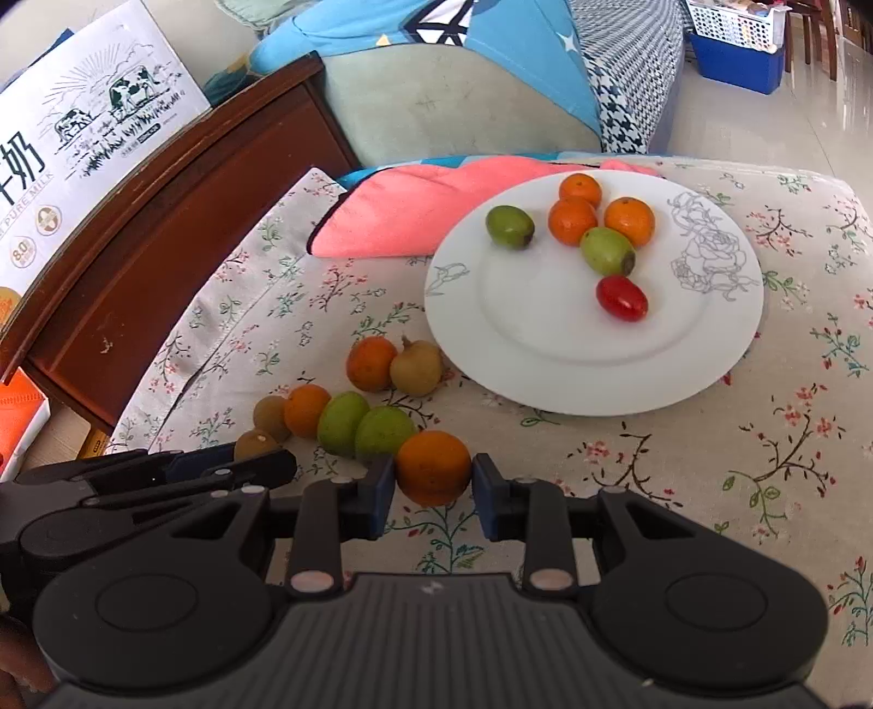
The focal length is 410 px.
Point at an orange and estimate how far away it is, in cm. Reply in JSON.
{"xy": [431, 461], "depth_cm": 13.4}
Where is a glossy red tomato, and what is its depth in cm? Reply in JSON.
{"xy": [620, 296], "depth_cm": 18.7}
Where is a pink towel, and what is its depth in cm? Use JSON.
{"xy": [401, 210], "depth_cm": 31.4}
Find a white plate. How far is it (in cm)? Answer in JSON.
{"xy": [522, 323], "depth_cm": 22.0}
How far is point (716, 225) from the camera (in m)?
0.20
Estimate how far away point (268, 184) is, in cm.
40.4
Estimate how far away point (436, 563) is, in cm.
16.5
